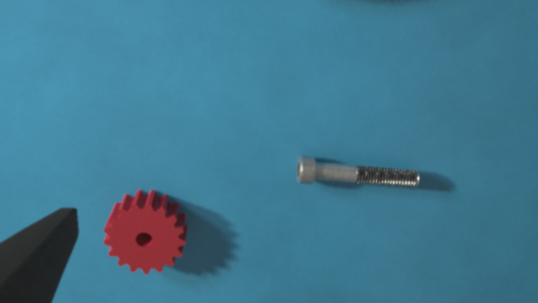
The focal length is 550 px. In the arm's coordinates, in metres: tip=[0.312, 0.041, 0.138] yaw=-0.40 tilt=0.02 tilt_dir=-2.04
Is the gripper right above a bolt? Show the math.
Bolt: pixel (354, 173)
Spot straight below the gripper: (272, 43)
Gap right in the picture: about 0.047 m
Gap up in the picture: about -0.069 m
Picture right, in the arm's axes = (cos(yaw), sin(yaw)) = (cos(-0.40), sin(-0.40)) = (0.921, -0.389)
Picture up, in the arm's axes = (-sin(yaw), cos(yaw)) = (0.389, 0.921)
Move = gap right * picture right + gap up * picture up = 0.047 * (0.921, -0.389) + (-0.069) * (0.389, 0.921) = (0.016, -0.082) m
Goal = tip + move = (0.312, 0.041) + (0.016, -0.082) = (0.328, -0.041) m
Distance to move = sqrt(0.016^2 + (-0.082)^2) = 0.084 m
Lined up (within 0.02 m)? 0.084 >= 0.02, so no
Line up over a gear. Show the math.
Gear: pixel (149, 220)
Spot straight below the gripper: (272, 43)
Gap right in the picture: about -0.066 m
Gap up in the picture: about -0.098 m
Picture right, in the arm's axes = (cos(yaw), sin(yaw)) = (cos(-0.40), sin(-0.40)) = (0.921, -0.389)
Picture up, in the arm's axes = (-sin(yaw), cos(yaw)) = (0.389, 0.921)
Move = gap right * picture right + gap up * picture up = -0.066 * (0.921, -0.389) + (-0.098) * (0.389, 0.921) = (-0.099, -0.065) m
Goal = tip + move = (0.312, 0.041) + (-0.099, -0.065) = (0.213, -0.024) m
Distance to move = sqrt((-0.099)^2 + (-0.065)^2) = 0.118 m
Already lined up (within 0.02 m)? 0.118 >= 0.02, so no
